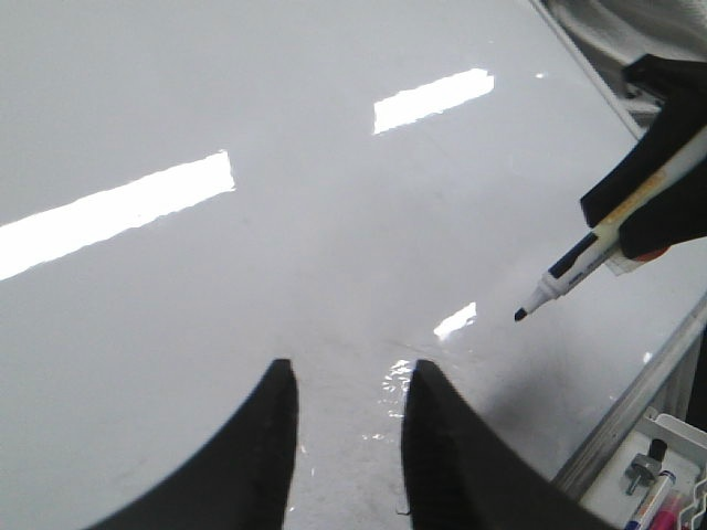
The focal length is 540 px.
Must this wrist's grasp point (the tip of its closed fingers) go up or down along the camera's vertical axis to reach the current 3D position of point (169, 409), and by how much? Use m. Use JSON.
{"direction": "down", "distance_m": 0.055}

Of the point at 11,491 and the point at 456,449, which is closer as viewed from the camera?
the point at 456,449

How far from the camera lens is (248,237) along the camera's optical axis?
0.350 metres

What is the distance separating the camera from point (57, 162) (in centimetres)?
31.0

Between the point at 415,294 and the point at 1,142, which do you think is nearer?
the point at 1,142

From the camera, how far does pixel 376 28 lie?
0.487 metres

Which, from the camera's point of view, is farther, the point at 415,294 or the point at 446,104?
the point at 446,104

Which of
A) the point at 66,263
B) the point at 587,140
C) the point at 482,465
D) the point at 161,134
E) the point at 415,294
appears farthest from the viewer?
the point at 587,140

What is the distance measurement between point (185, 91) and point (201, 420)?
0.212 meters

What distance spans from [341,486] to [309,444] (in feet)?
0.097

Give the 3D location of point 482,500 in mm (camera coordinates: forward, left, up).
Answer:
(68, -16, -32)

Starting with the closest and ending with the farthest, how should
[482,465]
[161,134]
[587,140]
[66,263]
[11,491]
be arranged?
[482,465], [11,491], [66,263], [161,134], [587,140]

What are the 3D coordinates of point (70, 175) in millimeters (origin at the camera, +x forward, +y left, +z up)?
(311, 161, 39)

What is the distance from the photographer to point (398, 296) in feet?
1.258

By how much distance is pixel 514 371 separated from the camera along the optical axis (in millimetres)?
400

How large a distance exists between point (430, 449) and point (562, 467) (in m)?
0.341

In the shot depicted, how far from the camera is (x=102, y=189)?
0.317 metres

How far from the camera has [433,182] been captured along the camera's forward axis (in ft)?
1.455

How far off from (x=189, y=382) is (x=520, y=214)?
0.309m

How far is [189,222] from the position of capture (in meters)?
0.335

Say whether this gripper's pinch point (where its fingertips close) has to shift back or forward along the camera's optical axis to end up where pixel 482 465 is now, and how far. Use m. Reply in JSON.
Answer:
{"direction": "back", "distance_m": 0.039}

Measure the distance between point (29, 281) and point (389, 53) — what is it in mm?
338

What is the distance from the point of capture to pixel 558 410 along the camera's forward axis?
1.322ft

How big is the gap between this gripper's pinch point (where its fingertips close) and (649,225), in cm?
20.7

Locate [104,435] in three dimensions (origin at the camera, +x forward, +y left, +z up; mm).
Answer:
(274, 124, -96)

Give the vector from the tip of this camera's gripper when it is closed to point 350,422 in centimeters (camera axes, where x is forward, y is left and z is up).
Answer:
(21.5, 0.2, -7.6)
